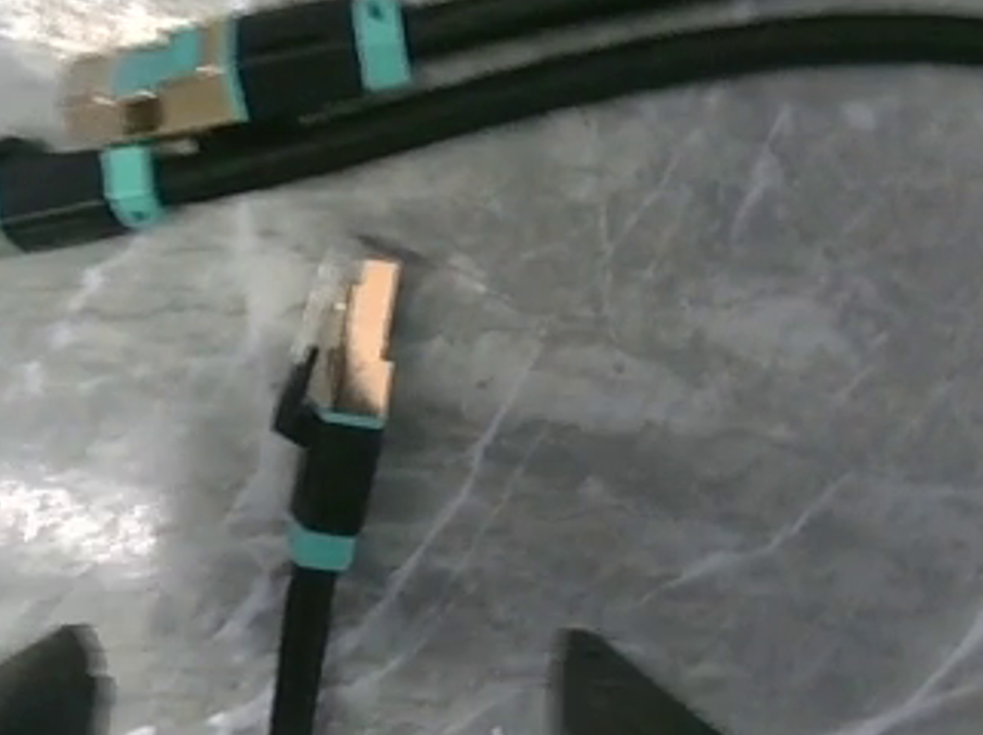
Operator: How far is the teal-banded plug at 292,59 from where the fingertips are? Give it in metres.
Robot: 0.073 m
